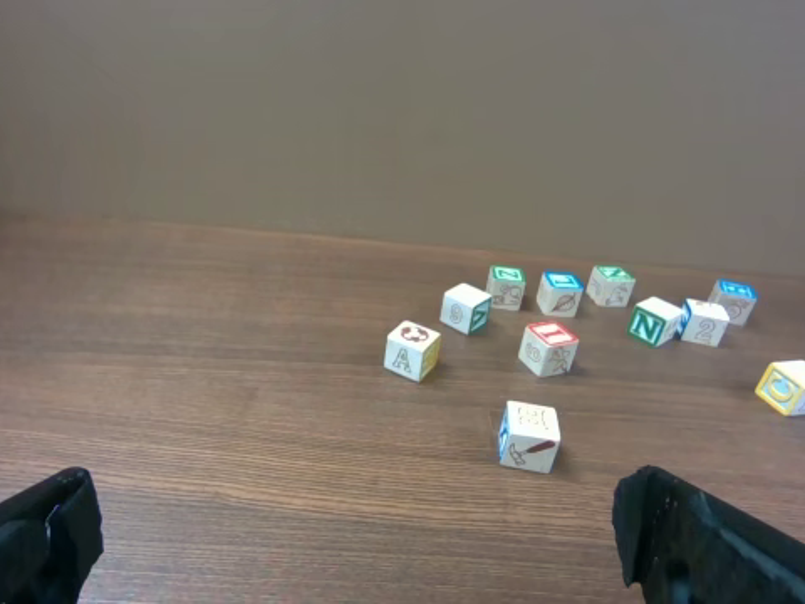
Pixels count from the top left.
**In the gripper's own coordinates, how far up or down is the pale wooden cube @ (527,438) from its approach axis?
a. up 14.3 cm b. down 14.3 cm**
b.

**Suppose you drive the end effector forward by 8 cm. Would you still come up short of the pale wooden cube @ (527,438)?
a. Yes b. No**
a.

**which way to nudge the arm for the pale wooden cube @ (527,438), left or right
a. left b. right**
b.

